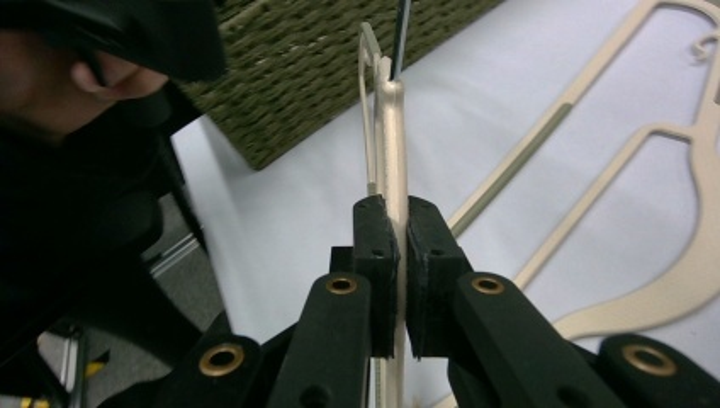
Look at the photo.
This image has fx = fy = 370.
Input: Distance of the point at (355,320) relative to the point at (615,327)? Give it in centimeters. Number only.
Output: 16.0
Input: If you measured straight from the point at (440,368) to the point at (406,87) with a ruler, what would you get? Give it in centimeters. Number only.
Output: 24.6
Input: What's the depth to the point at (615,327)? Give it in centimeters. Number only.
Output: 16.6
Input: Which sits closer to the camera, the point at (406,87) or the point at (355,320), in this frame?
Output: point at (355,320)
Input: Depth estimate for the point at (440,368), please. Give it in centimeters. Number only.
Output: 18.6
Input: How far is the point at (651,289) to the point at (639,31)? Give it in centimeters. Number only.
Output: 21.3
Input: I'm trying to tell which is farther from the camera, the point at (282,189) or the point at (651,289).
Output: point at (282,189)
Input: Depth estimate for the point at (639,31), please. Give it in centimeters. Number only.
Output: 27.5
